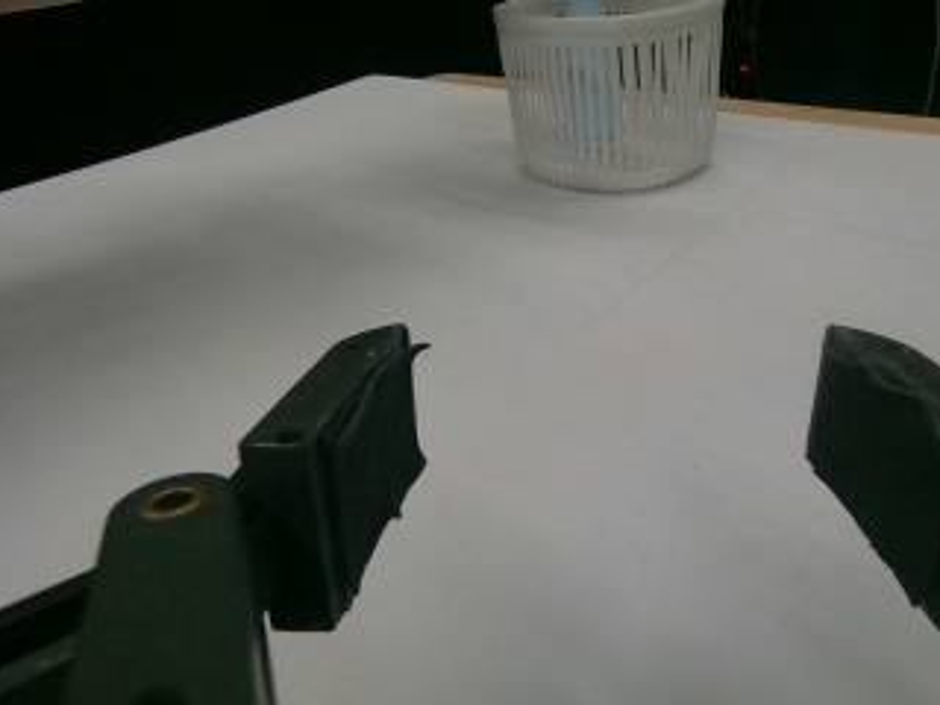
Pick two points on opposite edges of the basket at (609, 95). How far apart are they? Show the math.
True span ≈ 11.9 cm
Opposite edges: (509, 96), (718, 96)
Span in the image = 718 − 509 = 209 px
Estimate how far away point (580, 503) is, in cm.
18.9
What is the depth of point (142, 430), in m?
0.237
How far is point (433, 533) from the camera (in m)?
0.185
